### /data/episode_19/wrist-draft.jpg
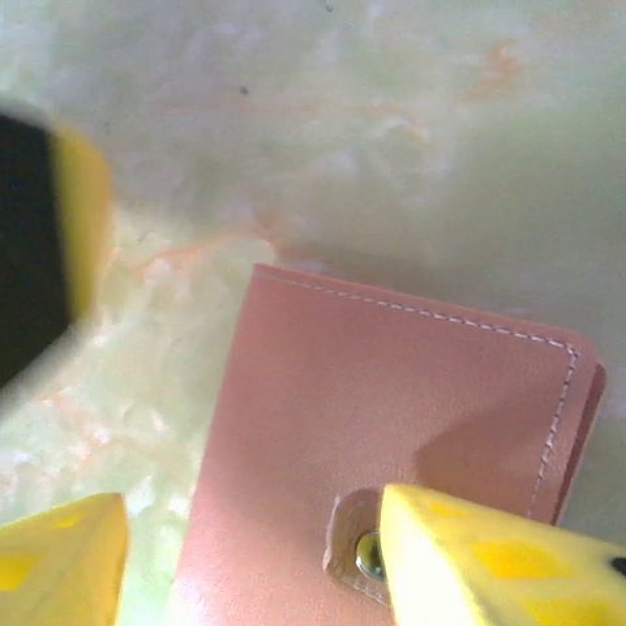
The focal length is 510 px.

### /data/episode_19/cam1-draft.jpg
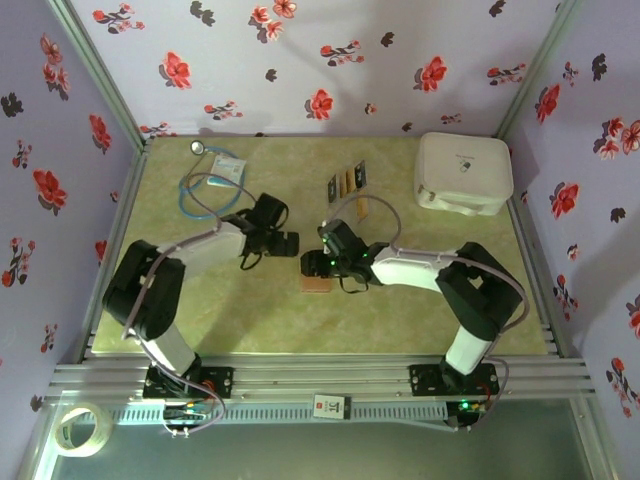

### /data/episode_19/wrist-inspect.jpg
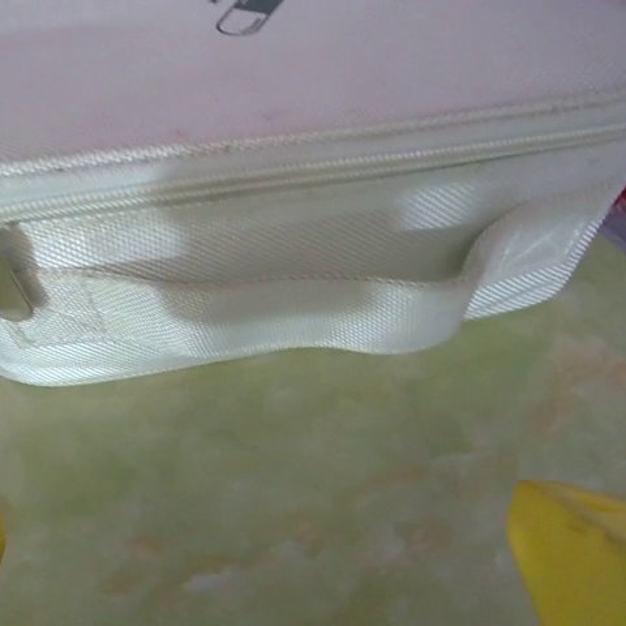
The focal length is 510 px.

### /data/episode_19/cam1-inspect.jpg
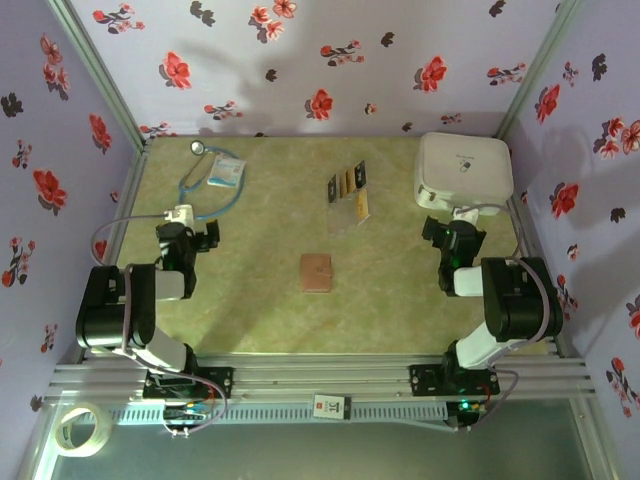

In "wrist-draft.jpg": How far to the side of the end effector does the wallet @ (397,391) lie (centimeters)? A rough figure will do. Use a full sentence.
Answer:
I need to move sideways to line up with the wallet @ (397,391), and the move is 3 cm to the right.
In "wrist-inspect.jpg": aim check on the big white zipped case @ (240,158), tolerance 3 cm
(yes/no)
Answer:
No.
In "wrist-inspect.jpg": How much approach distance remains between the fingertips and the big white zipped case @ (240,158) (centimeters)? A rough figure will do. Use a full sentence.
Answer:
The big white zipped case @ (240,158) lies ahead of the gripper tips, along the gripper axis, by 6 cm.
